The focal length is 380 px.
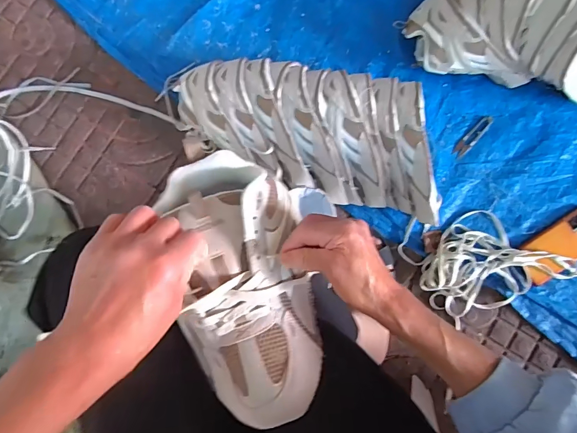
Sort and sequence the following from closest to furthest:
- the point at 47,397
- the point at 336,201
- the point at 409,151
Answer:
the point at 47,397
the point at 409,151
the point at 336,201

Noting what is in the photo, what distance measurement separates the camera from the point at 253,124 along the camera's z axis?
0.60 m

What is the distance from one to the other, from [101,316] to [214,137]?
453 millimetres

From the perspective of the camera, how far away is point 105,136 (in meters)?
0.75

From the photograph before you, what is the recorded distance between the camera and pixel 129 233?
26.3cm

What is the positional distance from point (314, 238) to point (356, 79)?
0.36m

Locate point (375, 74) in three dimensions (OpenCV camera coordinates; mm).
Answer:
(173, -279, 714)

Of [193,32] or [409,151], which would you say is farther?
[193,32]

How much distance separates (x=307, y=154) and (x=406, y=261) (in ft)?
0.90

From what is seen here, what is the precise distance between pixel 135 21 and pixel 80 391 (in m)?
0.76

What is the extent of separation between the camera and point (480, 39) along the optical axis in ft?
1.90

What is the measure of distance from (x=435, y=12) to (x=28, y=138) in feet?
2.59

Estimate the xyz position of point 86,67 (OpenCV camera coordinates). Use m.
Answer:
(-0.397, -0.297, 0.764)

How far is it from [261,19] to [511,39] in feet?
1.52

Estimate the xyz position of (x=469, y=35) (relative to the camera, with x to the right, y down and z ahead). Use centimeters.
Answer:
(29.8, -29.7, 58.3)

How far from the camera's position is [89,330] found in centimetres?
23.2

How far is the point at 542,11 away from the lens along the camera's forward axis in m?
0.53

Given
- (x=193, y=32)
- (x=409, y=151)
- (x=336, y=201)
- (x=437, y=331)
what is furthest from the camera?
(x=193, y=32)

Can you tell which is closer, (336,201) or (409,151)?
(409,151)

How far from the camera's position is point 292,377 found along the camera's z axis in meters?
0.33

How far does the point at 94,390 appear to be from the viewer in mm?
230

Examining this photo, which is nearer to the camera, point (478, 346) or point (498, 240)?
point (478, 346)

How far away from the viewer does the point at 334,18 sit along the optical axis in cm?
75.2
